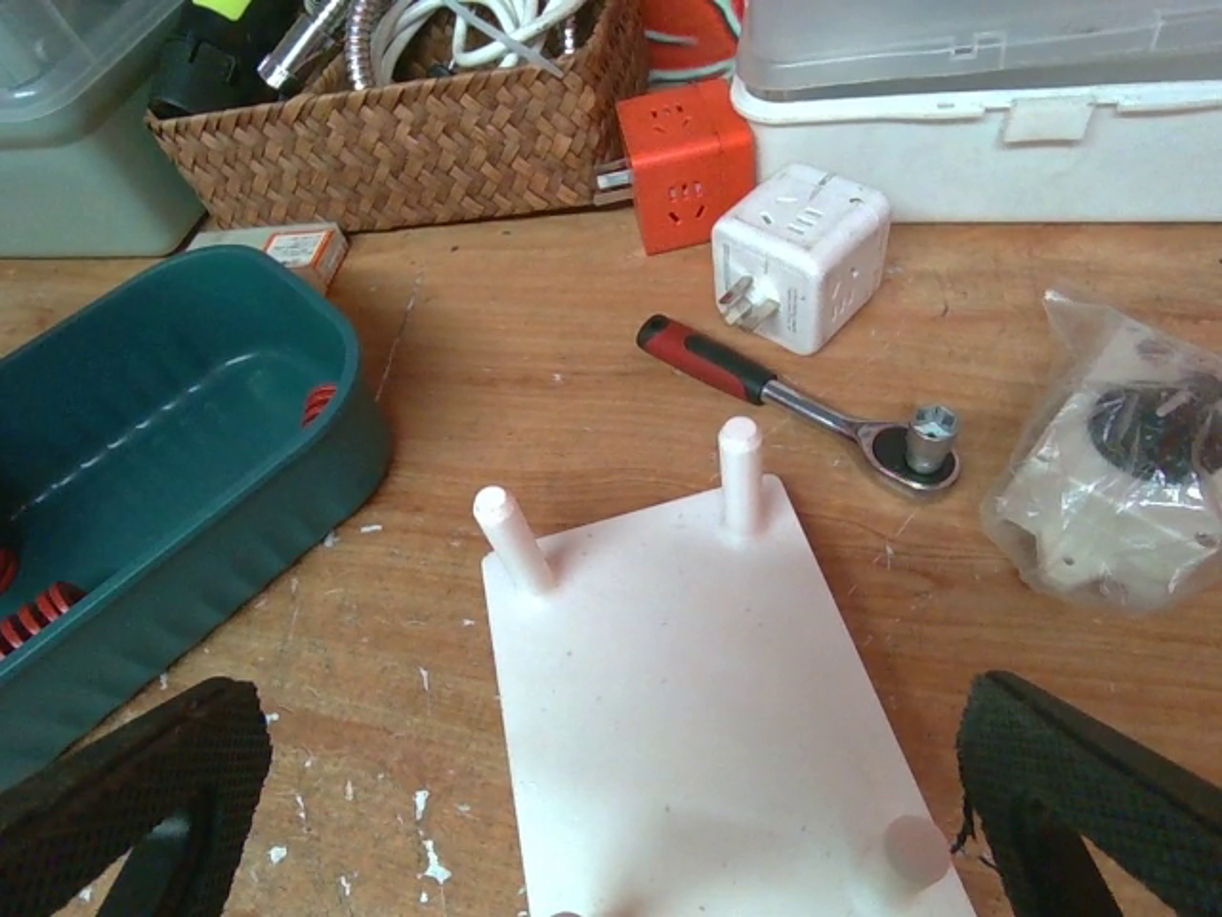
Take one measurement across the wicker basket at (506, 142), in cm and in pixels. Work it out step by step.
Actual size ≈ 25.8 cm
Opposite edges: (167, 154), (618, 100)
Apparent size = √((618 − 167)² + (154 − 100)²) = 454 px
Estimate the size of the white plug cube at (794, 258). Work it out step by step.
Actual size ≈ 7.5 cm
Opposite edges: (760, 334), (833, 174)
Apparent size = √((833 − 760)² + (334 − 174)²) = 176 px
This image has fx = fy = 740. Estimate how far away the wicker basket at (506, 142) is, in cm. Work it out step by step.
Distance = focal length × actual size ÷ apparent size = 740 × 25.8 ÷ 454 = 42.1 cm
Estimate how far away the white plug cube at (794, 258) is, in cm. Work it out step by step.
Distance = focal length × actual size ÷ apparent size = 740 × 7.5 ÷ 176 = 31.5 cm
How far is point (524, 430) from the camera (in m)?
0.342
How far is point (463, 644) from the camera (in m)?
0.284
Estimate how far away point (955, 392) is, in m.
0.314
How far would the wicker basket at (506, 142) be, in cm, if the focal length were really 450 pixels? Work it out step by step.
Distance = focal length × actual size ÷ apparent size = 450 × 25.8 ÷ 454 = 25.6 cm
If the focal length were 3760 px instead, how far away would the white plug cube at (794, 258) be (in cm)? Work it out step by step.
Distance = focal length × actual size ÷ apparent size = 3760 × 7.5 ÷ 176 = 160.2 cm
